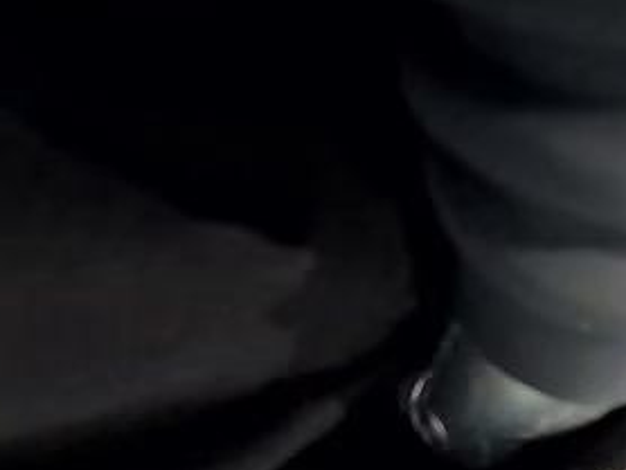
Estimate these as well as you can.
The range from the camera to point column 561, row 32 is 2.7 inches.
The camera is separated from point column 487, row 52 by 3.1 inches.
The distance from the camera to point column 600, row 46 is 2.7 inches.
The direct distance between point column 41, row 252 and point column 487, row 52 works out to 2.4 inches.
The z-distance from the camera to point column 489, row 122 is 3.1 inches.
